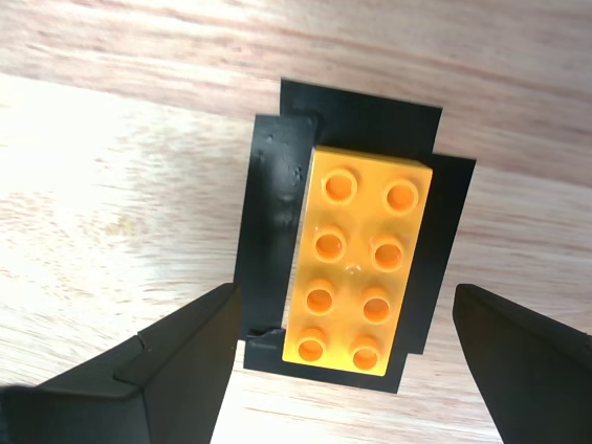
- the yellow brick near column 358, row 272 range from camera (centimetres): 11.8
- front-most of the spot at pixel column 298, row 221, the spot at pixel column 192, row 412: spot at pixel column 192, row 412
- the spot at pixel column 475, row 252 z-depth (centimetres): 13.8
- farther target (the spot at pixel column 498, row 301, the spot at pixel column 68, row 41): spot at pixel column 68, row 41
